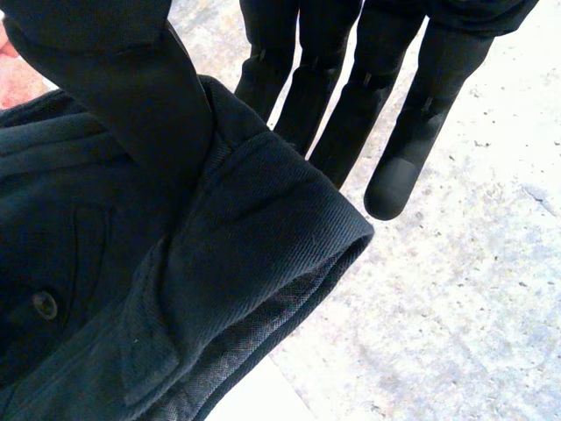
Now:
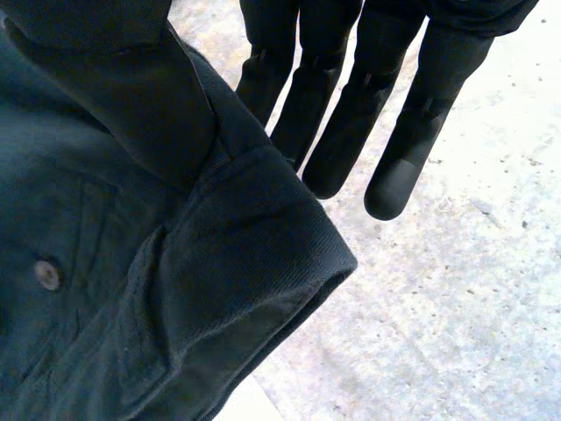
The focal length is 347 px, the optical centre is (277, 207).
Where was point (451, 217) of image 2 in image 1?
[501, 204]
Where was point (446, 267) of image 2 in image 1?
[495, 257]
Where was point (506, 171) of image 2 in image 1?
[560, 155]
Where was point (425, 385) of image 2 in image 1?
[473, 384]
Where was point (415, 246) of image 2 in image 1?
[460, 235]
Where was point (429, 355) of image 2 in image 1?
[477, 352]
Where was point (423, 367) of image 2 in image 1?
[471, 364]
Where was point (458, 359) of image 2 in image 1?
[510, 356]
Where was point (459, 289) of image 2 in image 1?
[510, 282]
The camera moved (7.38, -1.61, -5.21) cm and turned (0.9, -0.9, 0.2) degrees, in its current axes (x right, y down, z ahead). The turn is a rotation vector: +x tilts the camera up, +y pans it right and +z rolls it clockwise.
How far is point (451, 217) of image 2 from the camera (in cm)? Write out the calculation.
In image 1: (501, 204)
Lens distortion: small
Without the rotation = (501, 204) rotated by (-0.9, 0.9, -0.2) degrees = (509, 209)
Parallax in x = 509 - 451 = 58 px
Pixels from centre = 509 - 277 = 232 px
Depth = (focal length * move right - pixels from centre * move ahead) / parallax = (347 * 7.38 - 232 * (-5.21)) / 58 = (2560.86 - (-1208.72)) / 58 = 3769.58 / 58 = 65.0 cm
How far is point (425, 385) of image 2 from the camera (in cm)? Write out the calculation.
In image 1: (473, 384)
Lens distortion: small
Without the rotation = (473, 384) rotated by (-0.9, 0.9, -0.2) degrees = (483, 392)
Parallax in x = 483 - 425 = 58 px
Pixels from centre = 483 - 277 = 206 px
Depth = (focal length * move right - pixels from centre * move ahead) / parallax = (347 * 7.38 - 206 * (-5.21)) / 58 = (2560.86 - (-1073.26)) / 58 = 3634.12 / 58 = 62.7 cm
